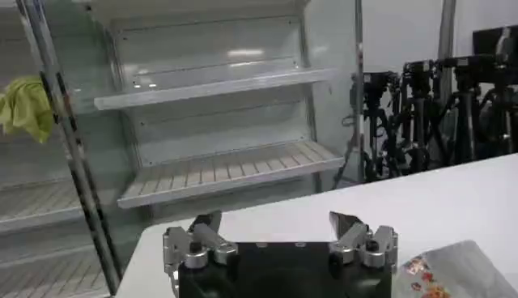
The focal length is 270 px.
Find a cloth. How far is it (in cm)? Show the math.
Location: (26, 111)
Endpoints: (26, 78), (26, 130)
Size in pixels = 130 − 78 = 52 px
Real size ≈ 16.9 cm
Depth = focal length × real size ÷ size in pixels = 270 × 16.9 ÷ 52 = 87.8 cm
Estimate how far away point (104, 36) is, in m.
1.130
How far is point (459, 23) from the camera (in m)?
1.731
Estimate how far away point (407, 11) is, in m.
1.624
